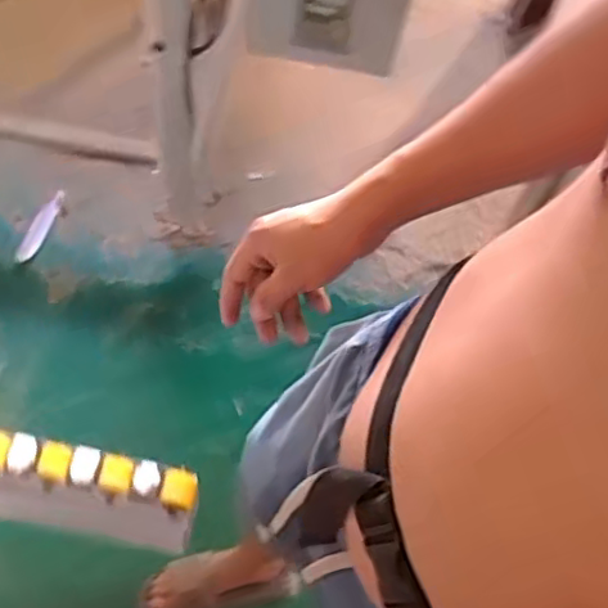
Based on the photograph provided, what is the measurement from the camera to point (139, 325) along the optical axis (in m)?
1.663

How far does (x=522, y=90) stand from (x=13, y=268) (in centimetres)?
138.4

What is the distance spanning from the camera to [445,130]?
566 millimetres

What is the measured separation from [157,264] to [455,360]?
1369mm

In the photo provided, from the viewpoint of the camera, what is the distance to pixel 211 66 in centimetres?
148.1

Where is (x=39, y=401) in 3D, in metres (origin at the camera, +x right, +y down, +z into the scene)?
(-0.552, 0.203, 1.548)

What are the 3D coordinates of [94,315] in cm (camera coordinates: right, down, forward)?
(-45.2, 2.8, 163.8)

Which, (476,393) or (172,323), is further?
(172,323)

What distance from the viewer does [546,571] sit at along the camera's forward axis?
344 millimetres

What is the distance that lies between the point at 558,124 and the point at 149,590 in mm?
1093

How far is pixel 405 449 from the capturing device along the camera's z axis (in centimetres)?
44.0

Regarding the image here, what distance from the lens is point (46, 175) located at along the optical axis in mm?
1770

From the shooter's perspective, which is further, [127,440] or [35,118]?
[35,118]

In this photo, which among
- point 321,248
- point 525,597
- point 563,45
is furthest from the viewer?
point 321,248

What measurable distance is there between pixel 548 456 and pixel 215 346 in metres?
1.379

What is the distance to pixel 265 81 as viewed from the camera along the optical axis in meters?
2.134

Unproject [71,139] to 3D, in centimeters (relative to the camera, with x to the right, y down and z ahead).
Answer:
(-52.7, -36.0, 176.7)

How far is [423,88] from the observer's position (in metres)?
2.423

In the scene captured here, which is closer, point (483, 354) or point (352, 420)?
point (483, 354)

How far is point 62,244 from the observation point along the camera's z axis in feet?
5.748

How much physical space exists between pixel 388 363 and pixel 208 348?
118.8 centimetres

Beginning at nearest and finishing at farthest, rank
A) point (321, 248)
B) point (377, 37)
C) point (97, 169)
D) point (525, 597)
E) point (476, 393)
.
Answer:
1. point (525, 597)
2. point (476, 393)
3. point (321, 248)
4. point (377, 37)
5. point (97, 169)

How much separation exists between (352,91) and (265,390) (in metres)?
1.044
